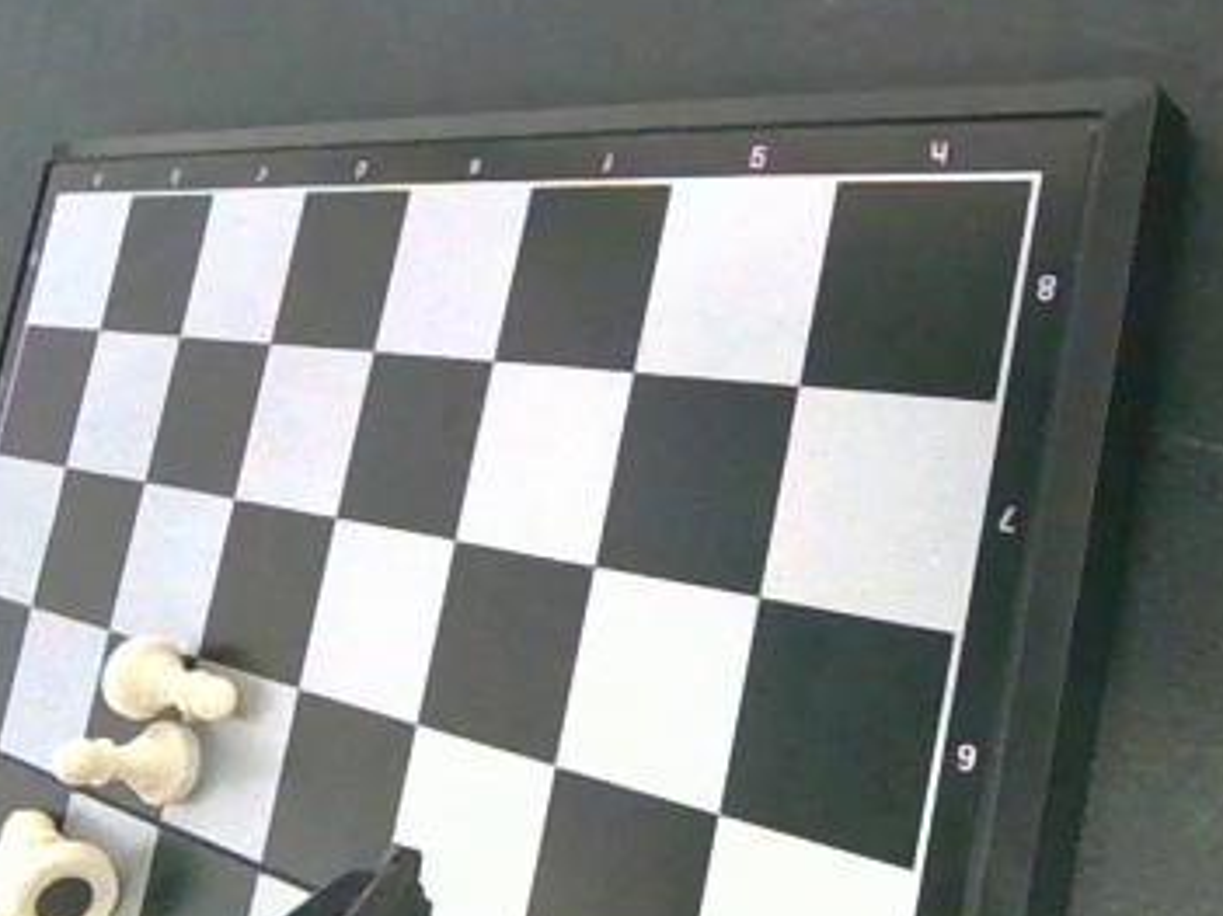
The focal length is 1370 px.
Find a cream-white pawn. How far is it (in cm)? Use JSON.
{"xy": [144, 684], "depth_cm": 25.2}
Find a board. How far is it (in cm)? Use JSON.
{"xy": [621, 485], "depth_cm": 21.6}
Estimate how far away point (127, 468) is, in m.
0.288
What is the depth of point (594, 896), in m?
0.203
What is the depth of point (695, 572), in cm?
20.5
